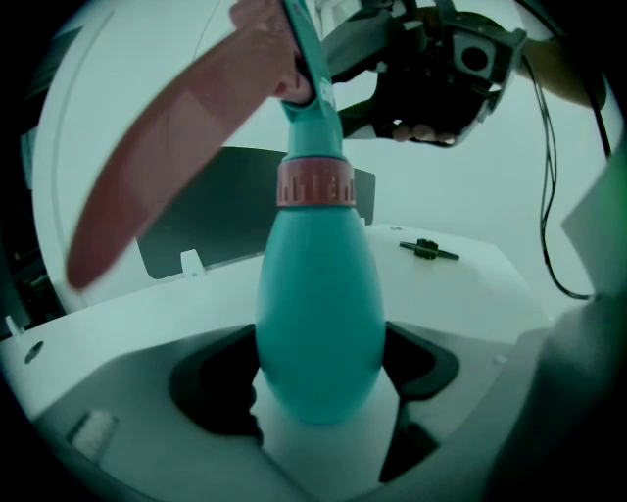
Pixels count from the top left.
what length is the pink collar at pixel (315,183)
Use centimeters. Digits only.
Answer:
4.4
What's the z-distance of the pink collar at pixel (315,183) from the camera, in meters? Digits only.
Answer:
0.071
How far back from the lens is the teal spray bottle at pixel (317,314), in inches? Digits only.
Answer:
2.6
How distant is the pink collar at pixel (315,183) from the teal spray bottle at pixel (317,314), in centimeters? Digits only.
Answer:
6.3
